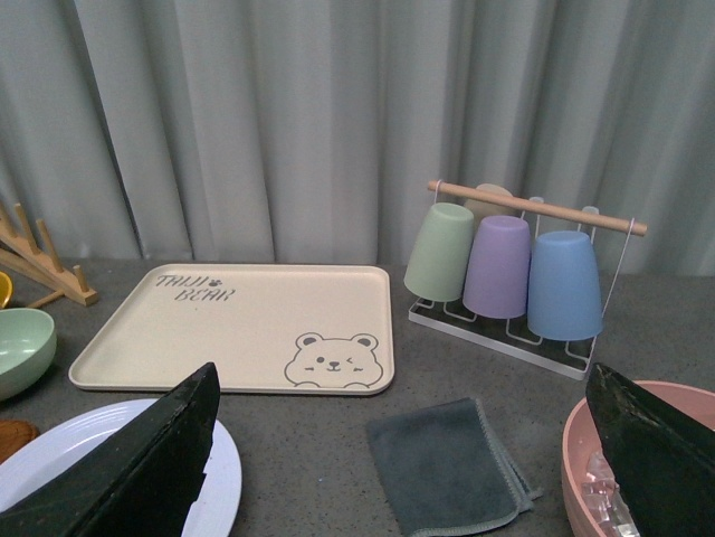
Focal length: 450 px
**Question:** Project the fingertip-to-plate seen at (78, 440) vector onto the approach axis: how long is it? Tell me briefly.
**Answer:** Something like 20.3 centimetres.

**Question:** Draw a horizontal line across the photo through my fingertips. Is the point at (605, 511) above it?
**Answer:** No.

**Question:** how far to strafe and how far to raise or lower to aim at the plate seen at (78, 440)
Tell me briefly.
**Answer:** Adjust 27.1 centimetres left and 27.2 centimetres down.

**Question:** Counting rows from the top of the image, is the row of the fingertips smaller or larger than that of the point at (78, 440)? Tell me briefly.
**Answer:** The row number is smaller for the fingertips.

